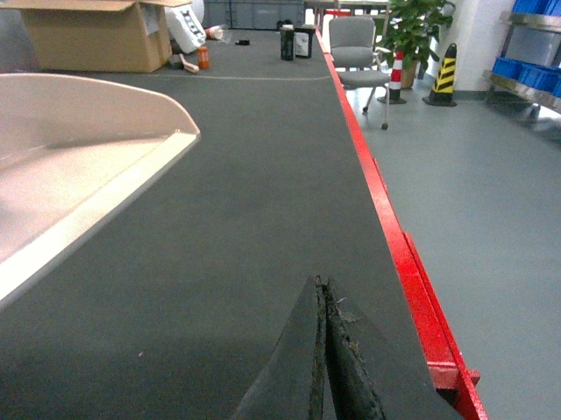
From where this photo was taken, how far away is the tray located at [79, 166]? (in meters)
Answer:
0.279 m
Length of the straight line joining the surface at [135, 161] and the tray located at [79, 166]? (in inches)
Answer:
1.8 in
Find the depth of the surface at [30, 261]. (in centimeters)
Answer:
17.8 cm
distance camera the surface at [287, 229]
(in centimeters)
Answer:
54.0 cm
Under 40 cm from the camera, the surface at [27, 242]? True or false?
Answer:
true
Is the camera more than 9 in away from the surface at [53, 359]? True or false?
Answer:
true
